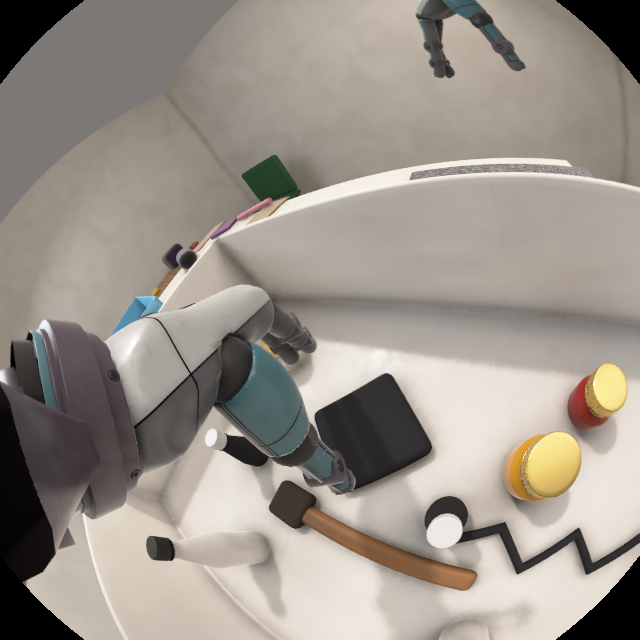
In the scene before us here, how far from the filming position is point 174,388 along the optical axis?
62 millimetres

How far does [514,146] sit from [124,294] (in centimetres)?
396.9

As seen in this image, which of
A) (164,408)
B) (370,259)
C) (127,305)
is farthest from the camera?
(127,305)

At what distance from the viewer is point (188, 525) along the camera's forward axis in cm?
25.6

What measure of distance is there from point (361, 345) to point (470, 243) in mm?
196

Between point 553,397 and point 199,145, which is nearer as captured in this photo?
point 553,397

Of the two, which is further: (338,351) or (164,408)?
(338,351)

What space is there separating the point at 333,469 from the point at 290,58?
8.781 ft

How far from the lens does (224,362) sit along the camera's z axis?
3.43 inches

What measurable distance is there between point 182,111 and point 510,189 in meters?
3.788

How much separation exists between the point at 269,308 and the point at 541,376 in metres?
0.282

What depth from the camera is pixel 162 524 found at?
0.240m

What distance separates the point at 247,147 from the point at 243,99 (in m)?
0.656

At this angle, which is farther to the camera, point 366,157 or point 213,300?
point 366,157

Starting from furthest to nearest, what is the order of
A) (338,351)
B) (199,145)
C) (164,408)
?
1. (199,145)
2. (338,351)
3. (164,408)

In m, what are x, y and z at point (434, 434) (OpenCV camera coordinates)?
(0.120, 0.120, 0.211)

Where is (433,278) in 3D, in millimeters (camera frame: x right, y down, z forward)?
(138, -50, 265)

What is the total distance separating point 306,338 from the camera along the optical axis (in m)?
0.228

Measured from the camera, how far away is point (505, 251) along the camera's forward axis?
182 millimetres

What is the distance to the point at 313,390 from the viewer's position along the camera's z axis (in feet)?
1.060

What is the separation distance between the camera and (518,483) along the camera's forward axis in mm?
110

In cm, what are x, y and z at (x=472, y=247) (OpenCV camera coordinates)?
(15.5, -7.4, 20.2)

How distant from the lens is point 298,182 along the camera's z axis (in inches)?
100.34
